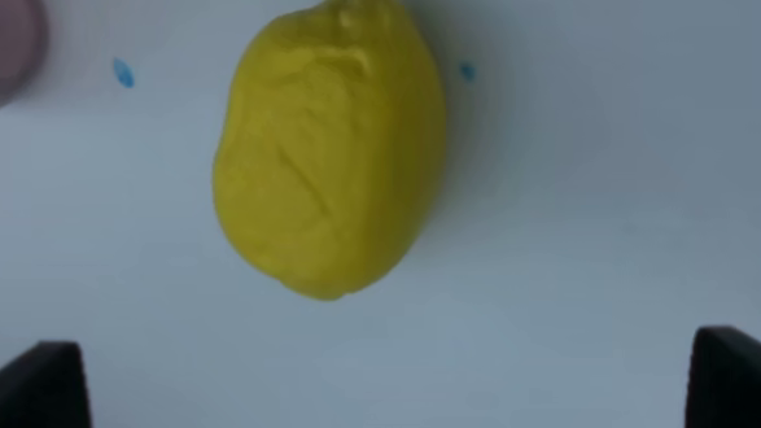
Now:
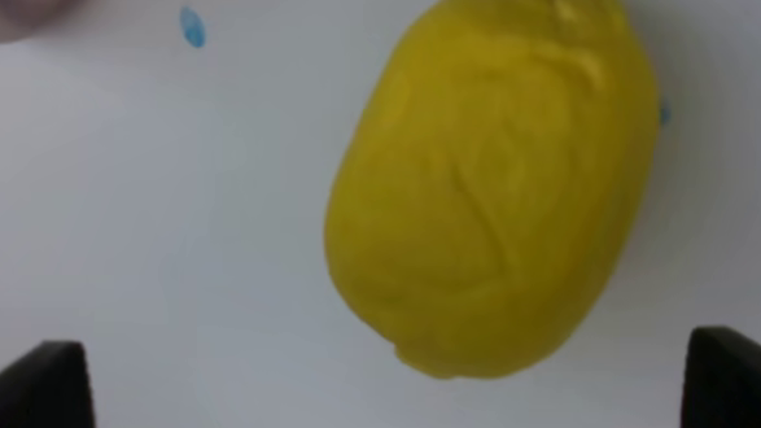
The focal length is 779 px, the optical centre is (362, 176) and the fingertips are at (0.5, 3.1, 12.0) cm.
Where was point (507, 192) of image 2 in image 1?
[316, 158]
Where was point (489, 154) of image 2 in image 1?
[299, 134]
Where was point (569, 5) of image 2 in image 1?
[348, 16]
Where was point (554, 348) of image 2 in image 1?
[397, 259]
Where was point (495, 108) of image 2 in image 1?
[297, 101]
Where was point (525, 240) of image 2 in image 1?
[335, 188]
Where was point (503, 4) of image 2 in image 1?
[300, 24]
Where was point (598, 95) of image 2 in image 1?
[367, 77]
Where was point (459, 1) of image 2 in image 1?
[271, 28]
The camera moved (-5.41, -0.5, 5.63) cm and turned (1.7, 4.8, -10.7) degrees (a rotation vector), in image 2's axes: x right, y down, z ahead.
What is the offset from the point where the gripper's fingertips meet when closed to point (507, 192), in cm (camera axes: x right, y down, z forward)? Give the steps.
Match in image 1: (316, 158)
Lens distortion: small
Corrected for the turn = (316, 158) rotated by (-1.7, -4.8, 10.7) degrees = (252, 167)
Parallax in x = 252 - 507 = -255 px
Pixels from centre = 252 - 362 = -110 px
Depth = (focal length · move right - pixels from centre · move ahead) / parallax = (779 · (-5.41) - (-110) · 5.63) / (-255) = (-4214.39 - (-619.3)) / (-255) = -3595.09 / (-255) = 14.1 cm
Right of the camera = (x - centre x) · depth / focal length = (507 - 362) · 14.1 / 779 = 2.6 cm
Down from the camera = (y - centre y) · depth / focal length = (192 - 176) · 14.1 / 779 = 0.3 cm
From the fingertips = (right, down, depth) - fingertips = (2.6, 0.3, 14.1) - (0.5, 3.1, 12.0) = (2.1, -2.8, 2.1) cm
Between the fingers? no
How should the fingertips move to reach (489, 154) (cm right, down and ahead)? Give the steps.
Match in image 1: (299, 134)
Lens distortion: small
Corrected for the turn = (299, 134) rotated by (-1.7, -4.8, 10.7) degrees = (240, 140)
Parallax in x = 240 - 489 = -249 px
Pixels from centre = 240 - 362 = -122 px
Depth = (focal length · move right - pixels from centre · move ahead) / parallax = (779 · (-5.41) - (-122) · 5.63) / (-249) = (-4214.39 - (-686.86)) / (-249) = -3527.53 / (-249) = 14.2 cm
Right of the camera = (x - centre x) · depth / focal length = (489 - 362) · 14.2 / 779 = 2.3 cm
Down from the camera = (y - centre y) · depth / focal length = (154 - 176) · 14.2 / 779 = -0.4 cm
From the fingertips = (right, down, depth) - fingertips = (2.3, -0.4, 14.2) - (0.5, 3.1, 12.0) = (1.8, -3.5, 2.2) cm
Between the fingers? no
